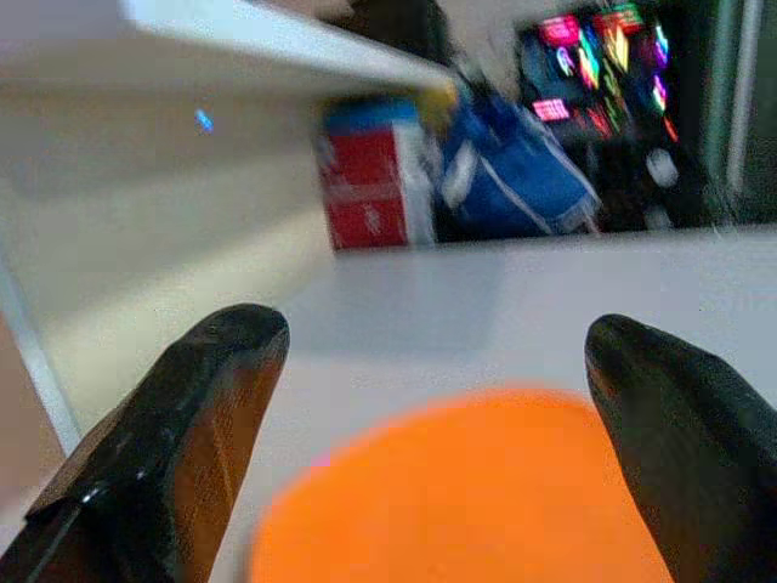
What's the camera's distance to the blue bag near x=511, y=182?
About 84.9 cm
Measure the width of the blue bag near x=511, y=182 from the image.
About 22.3 cm
